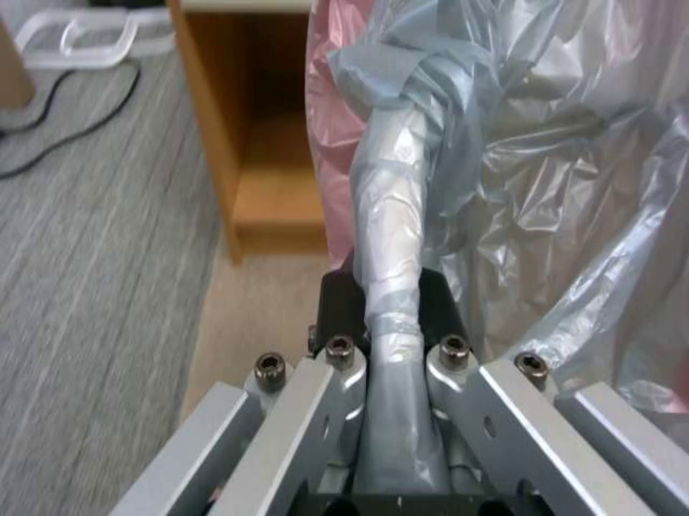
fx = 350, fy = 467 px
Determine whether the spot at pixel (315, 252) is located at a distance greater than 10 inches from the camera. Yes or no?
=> Yes
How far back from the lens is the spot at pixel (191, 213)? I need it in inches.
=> About 22 inches.
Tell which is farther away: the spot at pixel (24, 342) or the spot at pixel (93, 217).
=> The spot at pixel (93, 217), I'd say.
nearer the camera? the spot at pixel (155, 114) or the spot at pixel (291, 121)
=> The spot at pixel (291, 121), I think.
